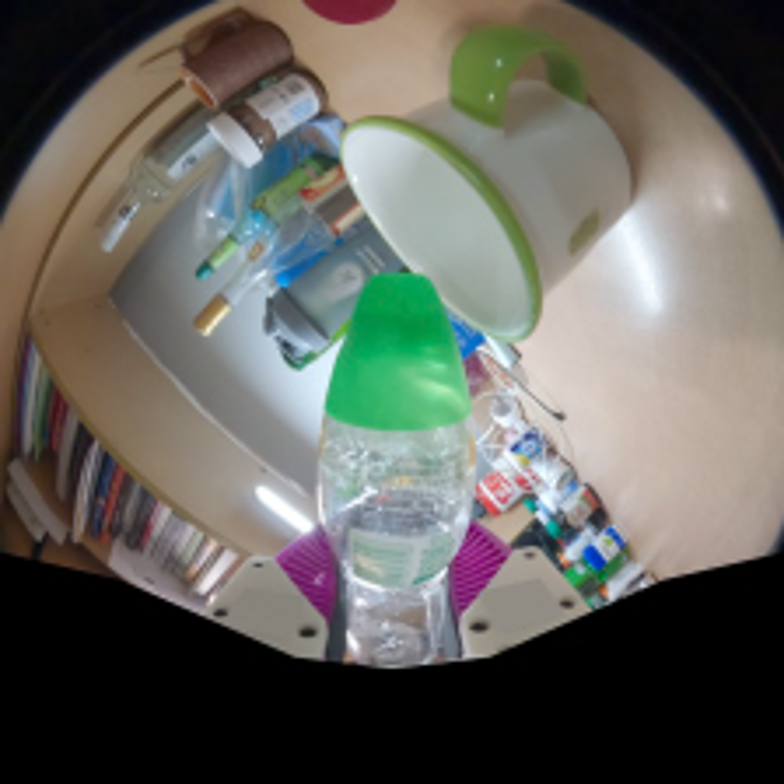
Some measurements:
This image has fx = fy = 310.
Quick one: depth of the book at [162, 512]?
13.3 inches
